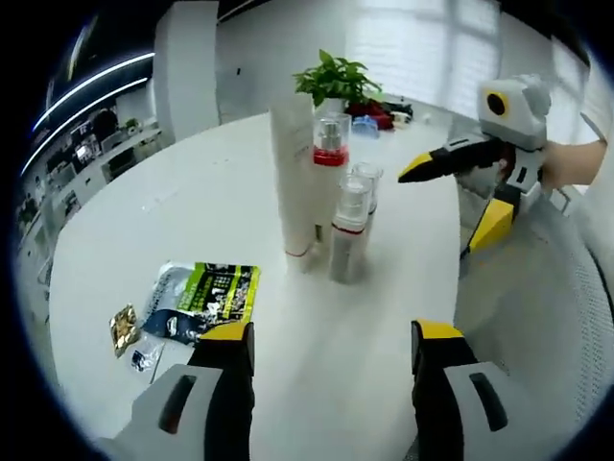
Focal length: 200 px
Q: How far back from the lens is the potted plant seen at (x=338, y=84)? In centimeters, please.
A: Looks like 68.0 cm.
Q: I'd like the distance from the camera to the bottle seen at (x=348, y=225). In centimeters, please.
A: The depth is 17.3 cm.
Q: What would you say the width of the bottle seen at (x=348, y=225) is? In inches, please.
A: That'd be about 1.2 in.
